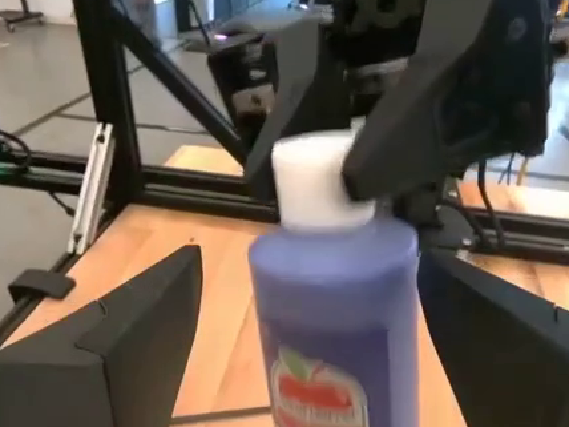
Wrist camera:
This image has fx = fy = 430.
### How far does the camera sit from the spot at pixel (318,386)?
0.120 meters

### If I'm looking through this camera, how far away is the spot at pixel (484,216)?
0.523 meters

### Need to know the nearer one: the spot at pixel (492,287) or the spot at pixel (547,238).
The spot at pixel (492,287)

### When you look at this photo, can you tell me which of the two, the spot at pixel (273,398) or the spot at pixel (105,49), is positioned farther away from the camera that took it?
The spot at pixel (105,49)

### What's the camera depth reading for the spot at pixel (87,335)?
0.062 meters

